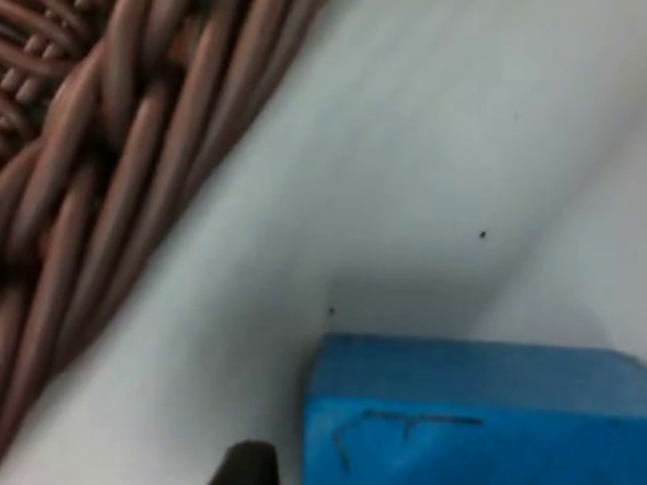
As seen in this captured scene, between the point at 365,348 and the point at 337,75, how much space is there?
0.046 meters

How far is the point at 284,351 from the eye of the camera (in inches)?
5.82

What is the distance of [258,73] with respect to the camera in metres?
0.088

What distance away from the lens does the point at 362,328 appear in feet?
0.485

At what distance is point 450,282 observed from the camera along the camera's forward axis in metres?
0.147

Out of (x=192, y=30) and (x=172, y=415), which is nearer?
(x=192, y=30)

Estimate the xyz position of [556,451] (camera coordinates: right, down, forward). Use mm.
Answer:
(26, 24, 98)

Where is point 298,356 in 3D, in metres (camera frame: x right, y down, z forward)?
(-0.004, 0.020, 0.148)

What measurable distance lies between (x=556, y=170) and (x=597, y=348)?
0.101ft

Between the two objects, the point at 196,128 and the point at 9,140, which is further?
the point at 9,140

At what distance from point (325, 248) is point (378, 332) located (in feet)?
0.056

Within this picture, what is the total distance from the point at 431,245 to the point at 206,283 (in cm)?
3.9

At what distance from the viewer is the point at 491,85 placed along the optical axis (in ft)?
0.482

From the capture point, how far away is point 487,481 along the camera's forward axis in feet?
0.322

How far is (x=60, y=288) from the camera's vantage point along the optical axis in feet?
0.281

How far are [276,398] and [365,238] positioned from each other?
0.103ft

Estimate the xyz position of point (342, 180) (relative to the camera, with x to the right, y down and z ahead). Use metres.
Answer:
(0.003, -0.010, 0.147)

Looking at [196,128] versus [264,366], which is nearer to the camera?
[196,128]

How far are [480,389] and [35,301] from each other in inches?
2.14

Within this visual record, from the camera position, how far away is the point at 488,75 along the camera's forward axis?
147 millimetres

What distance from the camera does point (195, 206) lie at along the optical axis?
14.8cm
